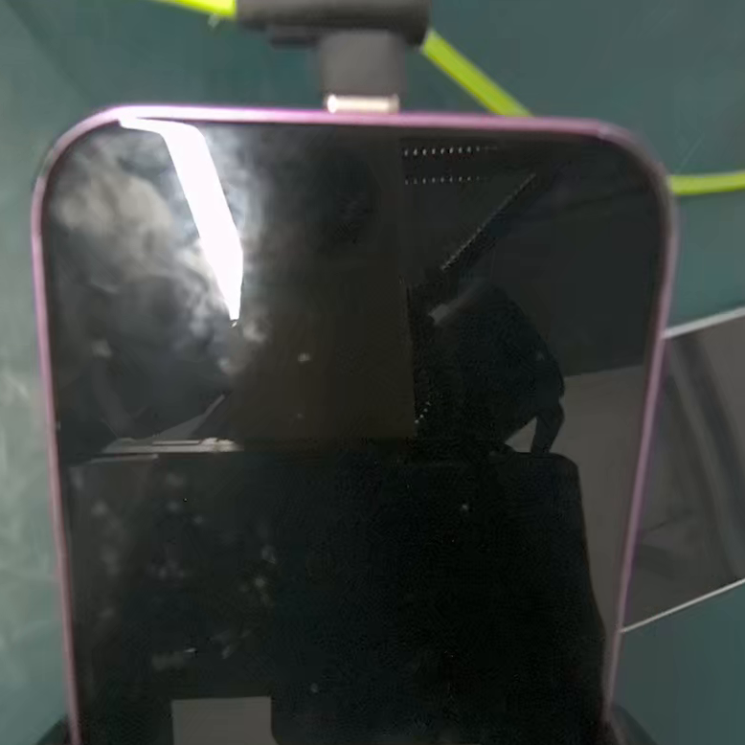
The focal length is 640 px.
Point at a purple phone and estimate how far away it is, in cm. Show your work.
Location: (334, 300)
Endpoints: (58, 540), (629, 540)
Span in pixels = 629 - 58 = 571 px
True span ≈ 7.4 cm
Depth = focal length · true span / span in pixels = 640 · 7.4 / 571 = 8.3 cm
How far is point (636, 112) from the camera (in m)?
0.194
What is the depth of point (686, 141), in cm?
19.9
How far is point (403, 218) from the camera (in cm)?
7.7
